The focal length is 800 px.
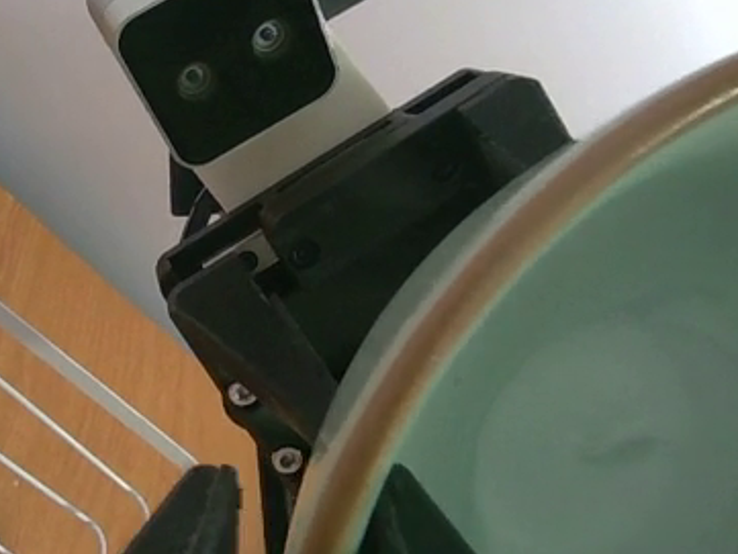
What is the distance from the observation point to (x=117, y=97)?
68.7cm

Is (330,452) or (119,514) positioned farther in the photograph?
(119,514)

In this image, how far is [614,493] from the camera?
13.5 centimetres

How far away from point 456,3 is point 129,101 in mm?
303

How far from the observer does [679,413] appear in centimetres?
13.4

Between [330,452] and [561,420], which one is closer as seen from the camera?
[330,452]

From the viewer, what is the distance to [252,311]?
164 millimetres

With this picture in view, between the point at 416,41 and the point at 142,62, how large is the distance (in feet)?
1.916

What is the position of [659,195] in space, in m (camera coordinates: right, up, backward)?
(0.039, 0.011, -0.113)

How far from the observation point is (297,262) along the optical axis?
18.6 cm

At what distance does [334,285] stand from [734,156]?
10.1 cm

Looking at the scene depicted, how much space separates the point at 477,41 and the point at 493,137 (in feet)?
1.896

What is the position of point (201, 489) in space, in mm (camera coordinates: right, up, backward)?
(-18, -22, -84)

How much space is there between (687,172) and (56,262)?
62.9cm

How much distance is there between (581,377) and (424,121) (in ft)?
0.266

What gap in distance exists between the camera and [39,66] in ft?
2.165

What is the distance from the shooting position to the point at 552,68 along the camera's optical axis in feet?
2.450

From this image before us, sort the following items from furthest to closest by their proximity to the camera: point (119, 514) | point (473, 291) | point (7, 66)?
point (7, 66), point (119, 514), point (473, 291)

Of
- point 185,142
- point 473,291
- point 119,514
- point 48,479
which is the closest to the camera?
point 473,291

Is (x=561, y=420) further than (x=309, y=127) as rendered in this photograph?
No

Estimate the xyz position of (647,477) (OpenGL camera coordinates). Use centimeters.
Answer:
(4.4, -3.2, -13.6)

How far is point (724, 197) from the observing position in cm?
11.6

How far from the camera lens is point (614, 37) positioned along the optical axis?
74.1cm
